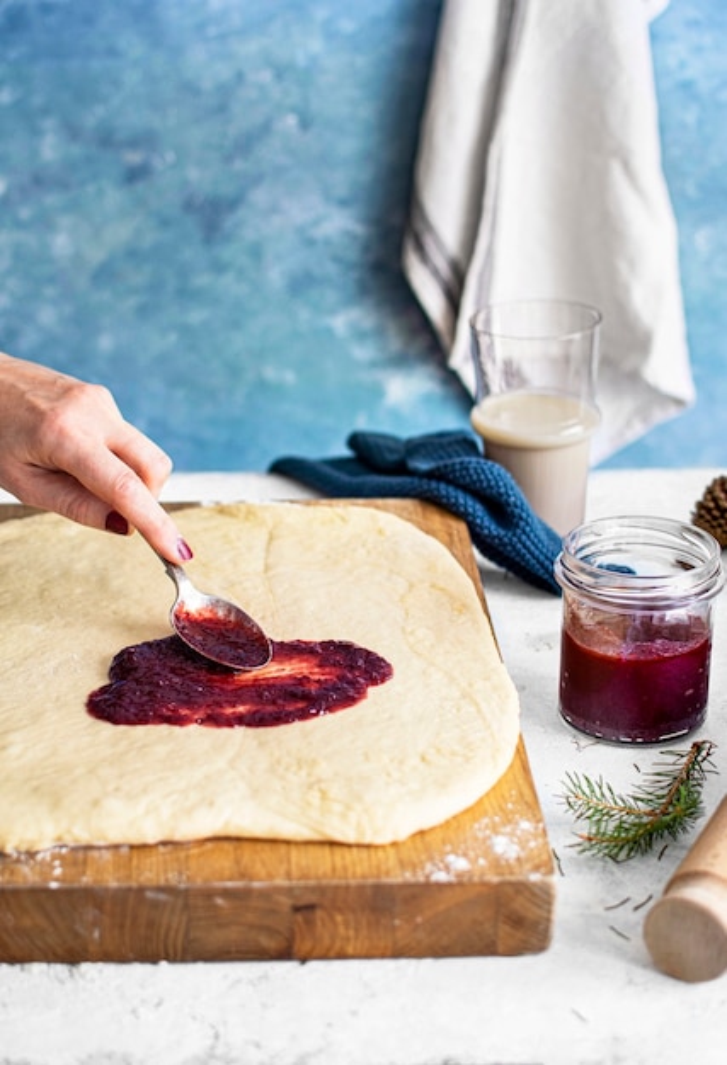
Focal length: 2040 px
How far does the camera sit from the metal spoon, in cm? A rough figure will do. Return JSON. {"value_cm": 107}
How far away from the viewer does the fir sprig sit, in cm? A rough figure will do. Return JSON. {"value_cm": 98}
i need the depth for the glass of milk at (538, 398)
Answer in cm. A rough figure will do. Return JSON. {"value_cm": 128}
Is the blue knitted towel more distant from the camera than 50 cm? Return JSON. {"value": true}
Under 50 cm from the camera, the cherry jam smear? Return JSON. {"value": false}
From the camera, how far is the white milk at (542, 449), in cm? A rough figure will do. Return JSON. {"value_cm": 126}
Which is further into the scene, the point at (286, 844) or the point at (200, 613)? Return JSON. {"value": "point at (200, 613)"}
